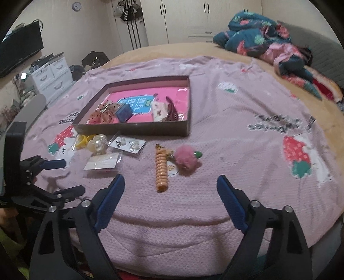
Give me the depth of the spot at [69, 70]. Use a full sentence.
The depth of the spot at [69, 70] is 1094 millimetres.
Camera distance of the pink pompom seen at [186, 157]? Use a full sentence.
From the viewpoint of this photo, the pink pompom seen at [186, 157] is 187 millimetres away.
Can you estimate how far the spot at [242, 214] is from the spot at [152, 219]? Use a full sentence.
The real-world distance between the spot at [152, 219] and the spot at [242, 214] is approximately 123 millimetres.
distance from camera to the earring card seen at [129, 145]? Use a full sentence.
From the viewpoint of this photo, the earring card seen at [129, 145] is 243 millimetres away.
Range to the spot at [149, 112]? Use a full sentence.
From the viewpoint of this photo, the spot at [149, 112] is 326 millimetres away.
For this image, is the camera closer to the spot at [190, 191] or not, when compared with the spot at [152, 219]? True or false?
false
Compute the depth of the spot at [242, 214] in camera coordinates. Use a full sentence.
Along the camera's viewing axis, the spot at [242, 214] is 65 millimetres out.
